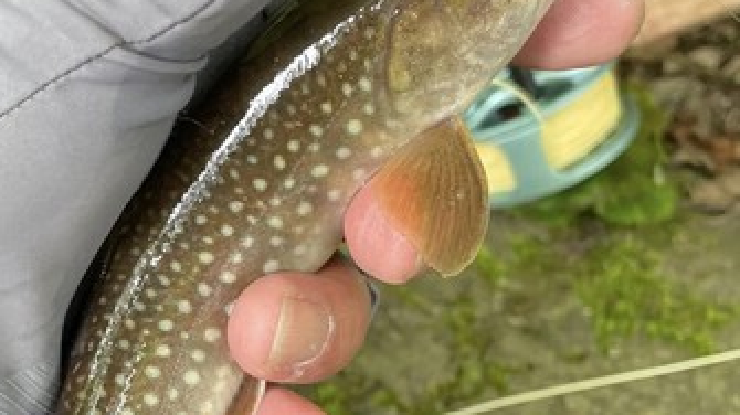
Could you estimate how far the teal fishing reel at pixel (548, 129) is from the camera? (in centimeters)

48.9

Could you estimate how far the fish is from the camera? (in centimeters)

35.8

Could you estimate how far point (646, 155) is from the camera? (in centimeters)

52.1

Could you estimate how far point (62, 87) is from the camera? (in centimeters)

33.8

Could you estimate how far point (381, 140) is from the camera? (in centimeters)

35.2

Could you estimate how far point (663, 376) is from the camera? (in centimeters)

48.6

Find the real distance, not the image one, between the fish at pixel (186, 411) and the teal fishing reel at pixel (548, 129). (in centimeters)

18.3

